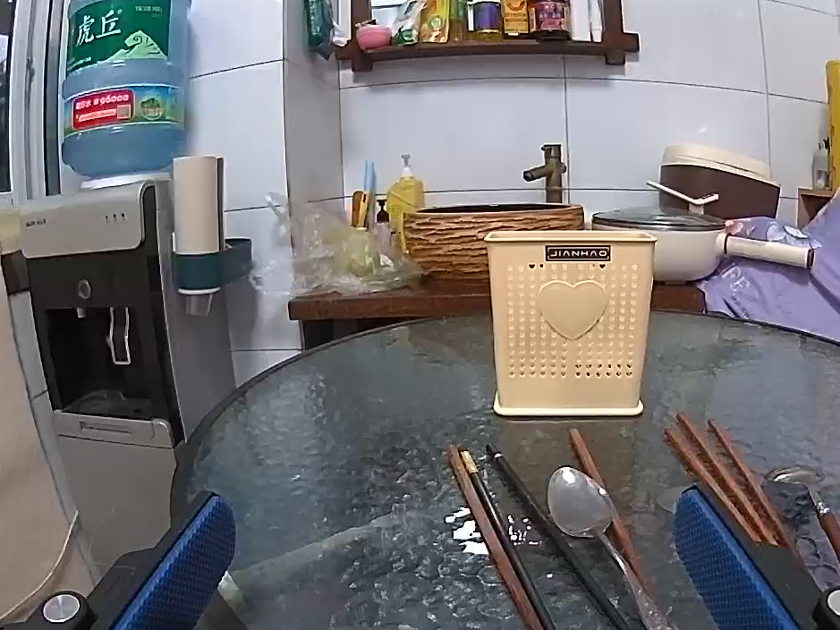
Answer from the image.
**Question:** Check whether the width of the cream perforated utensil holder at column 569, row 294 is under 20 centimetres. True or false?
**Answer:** True.

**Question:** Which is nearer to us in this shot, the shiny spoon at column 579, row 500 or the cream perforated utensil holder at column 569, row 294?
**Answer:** The shiny spoon.

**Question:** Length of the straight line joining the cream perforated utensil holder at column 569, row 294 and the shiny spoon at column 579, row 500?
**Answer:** 18.7 centimetres.

